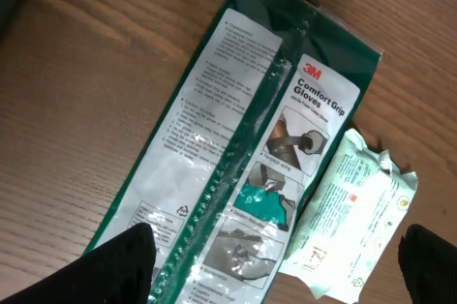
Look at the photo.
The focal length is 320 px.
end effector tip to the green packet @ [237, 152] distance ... 14.7cm
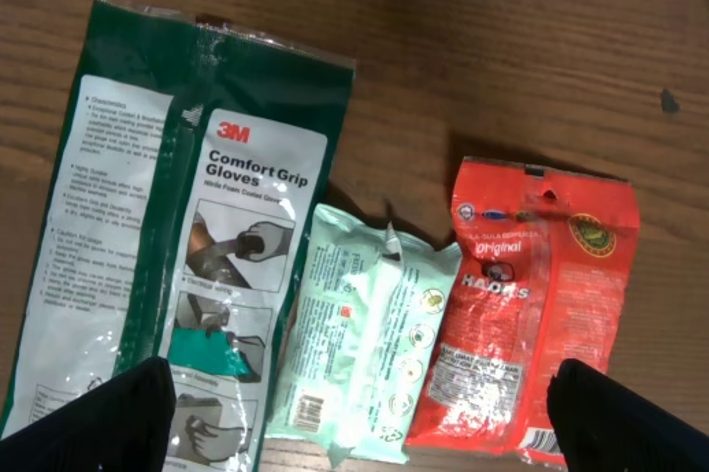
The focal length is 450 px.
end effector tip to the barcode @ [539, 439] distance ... 18.7cm
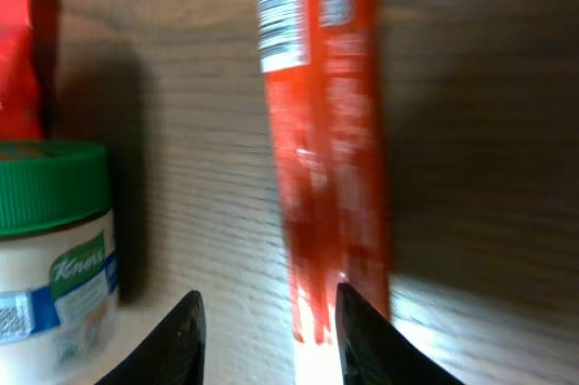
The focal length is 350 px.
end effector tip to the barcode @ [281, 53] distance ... 7.1cm
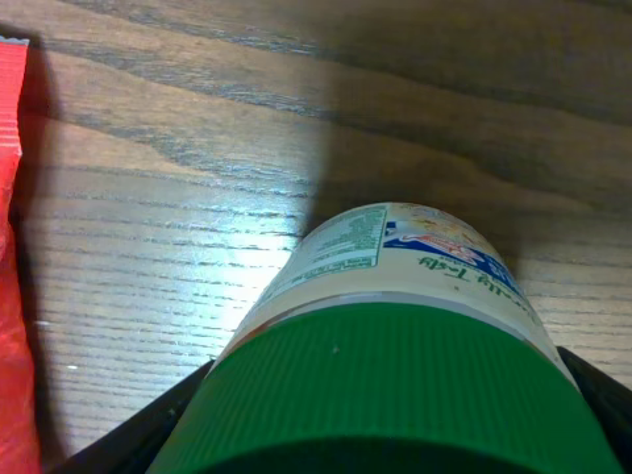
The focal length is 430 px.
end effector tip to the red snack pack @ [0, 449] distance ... 12.3cm
